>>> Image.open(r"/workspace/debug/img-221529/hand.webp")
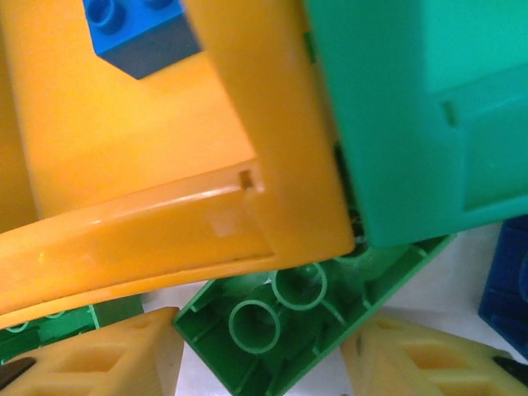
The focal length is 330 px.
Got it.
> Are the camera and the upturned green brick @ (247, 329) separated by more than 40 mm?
yes
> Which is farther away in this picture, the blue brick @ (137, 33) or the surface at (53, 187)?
the surface at (53, 187)
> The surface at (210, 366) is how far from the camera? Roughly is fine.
83 mm
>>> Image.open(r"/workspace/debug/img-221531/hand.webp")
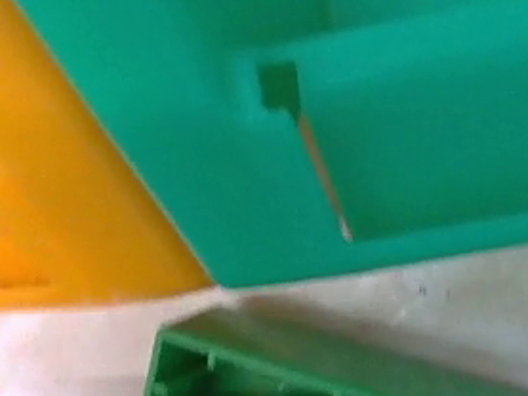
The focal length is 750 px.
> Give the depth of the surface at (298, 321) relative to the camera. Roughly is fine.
113 mm
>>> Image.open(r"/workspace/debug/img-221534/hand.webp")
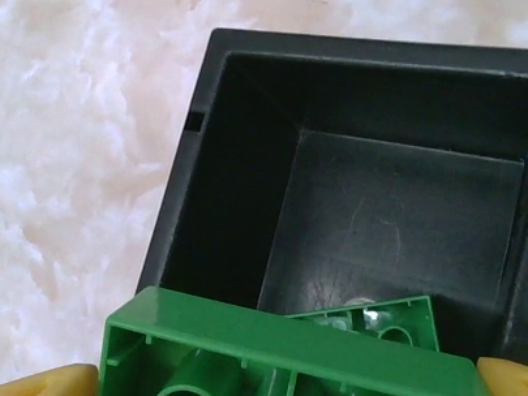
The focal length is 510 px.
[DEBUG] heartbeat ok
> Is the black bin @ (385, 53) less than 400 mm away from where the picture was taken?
yes
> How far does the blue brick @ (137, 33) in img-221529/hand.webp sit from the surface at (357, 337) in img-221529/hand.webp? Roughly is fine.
98 mm
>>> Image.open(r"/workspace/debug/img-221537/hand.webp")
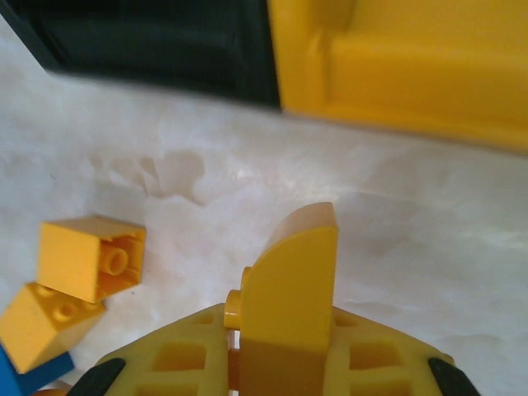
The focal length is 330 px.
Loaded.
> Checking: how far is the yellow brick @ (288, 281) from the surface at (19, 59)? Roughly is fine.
236 mm
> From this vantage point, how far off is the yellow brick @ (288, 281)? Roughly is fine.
65 mm
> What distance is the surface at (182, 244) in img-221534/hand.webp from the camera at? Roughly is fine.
173 mm
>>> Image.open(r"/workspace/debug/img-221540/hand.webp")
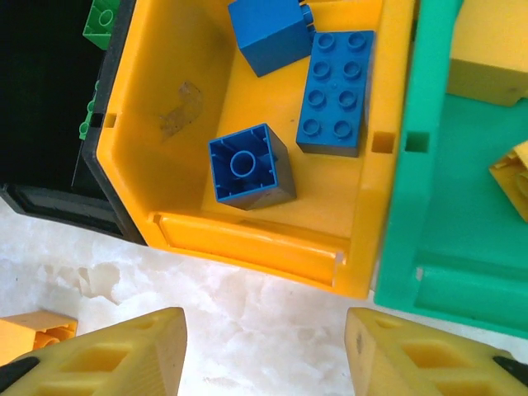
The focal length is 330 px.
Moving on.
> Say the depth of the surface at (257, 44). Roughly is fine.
178 mm
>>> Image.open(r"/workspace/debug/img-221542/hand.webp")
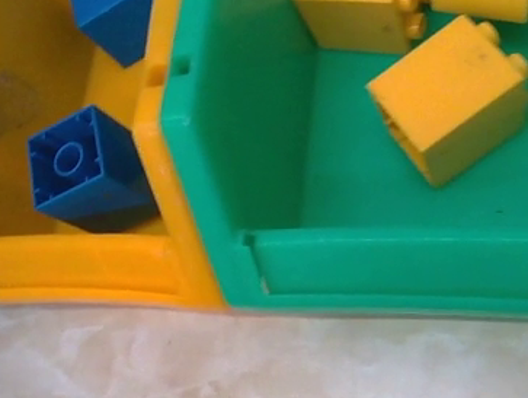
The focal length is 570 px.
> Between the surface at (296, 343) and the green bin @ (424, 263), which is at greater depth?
the surface at (296, 343)
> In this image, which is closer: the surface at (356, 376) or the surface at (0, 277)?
the surface at (356, 376)
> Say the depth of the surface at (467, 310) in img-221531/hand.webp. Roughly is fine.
105 mm
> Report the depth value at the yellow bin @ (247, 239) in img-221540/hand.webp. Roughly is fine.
150 mm
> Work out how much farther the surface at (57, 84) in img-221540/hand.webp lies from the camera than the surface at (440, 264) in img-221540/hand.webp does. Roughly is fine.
107 mm
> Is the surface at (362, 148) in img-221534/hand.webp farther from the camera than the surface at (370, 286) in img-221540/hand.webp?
yes
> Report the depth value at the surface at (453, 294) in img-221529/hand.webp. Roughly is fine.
86 mm
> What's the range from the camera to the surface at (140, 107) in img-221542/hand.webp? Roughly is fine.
165 mm
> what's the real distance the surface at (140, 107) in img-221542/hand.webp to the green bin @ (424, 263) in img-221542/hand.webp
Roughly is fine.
89 mm
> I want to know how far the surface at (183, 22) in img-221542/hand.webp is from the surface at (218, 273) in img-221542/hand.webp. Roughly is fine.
73 mm
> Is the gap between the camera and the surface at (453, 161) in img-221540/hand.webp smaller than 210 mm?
yes
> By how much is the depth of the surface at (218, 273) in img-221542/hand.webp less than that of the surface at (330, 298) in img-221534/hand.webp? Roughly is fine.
46 mm
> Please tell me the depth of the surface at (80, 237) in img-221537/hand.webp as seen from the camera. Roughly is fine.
150 mm
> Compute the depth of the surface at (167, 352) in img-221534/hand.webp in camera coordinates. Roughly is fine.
94 mm
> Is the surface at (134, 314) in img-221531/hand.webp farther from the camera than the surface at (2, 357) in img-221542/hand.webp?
no
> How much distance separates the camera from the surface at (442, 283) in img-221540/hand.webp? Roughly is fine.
119 mm
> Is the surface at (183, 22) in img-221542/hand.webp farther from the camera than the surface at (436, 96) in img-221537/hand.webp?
yes
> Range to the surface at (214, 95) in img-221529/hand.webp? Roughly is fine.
98 mm
